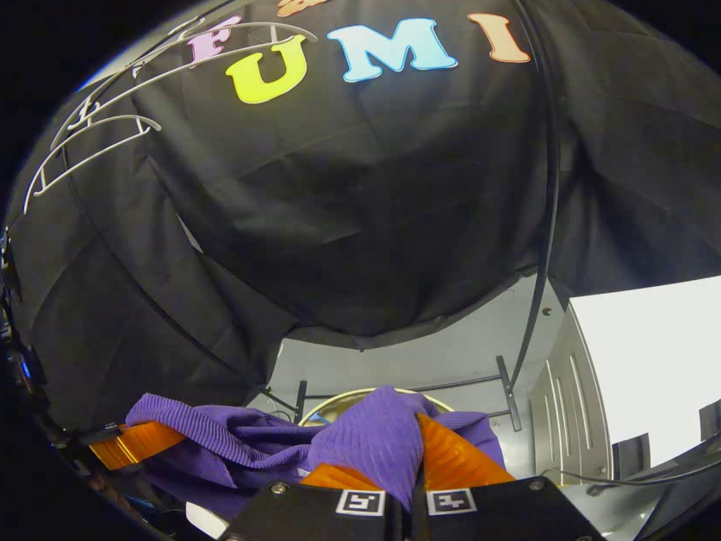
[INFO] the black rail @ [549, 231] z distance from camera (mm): 327
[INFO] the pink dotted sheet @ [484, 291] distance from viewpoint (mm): no pink dotted sheet in this image
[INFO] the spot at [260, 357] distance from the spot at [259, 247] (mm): 617
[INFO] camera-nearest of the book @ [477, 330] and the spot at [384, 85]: not in view
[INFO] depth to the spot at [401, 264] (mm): 1013
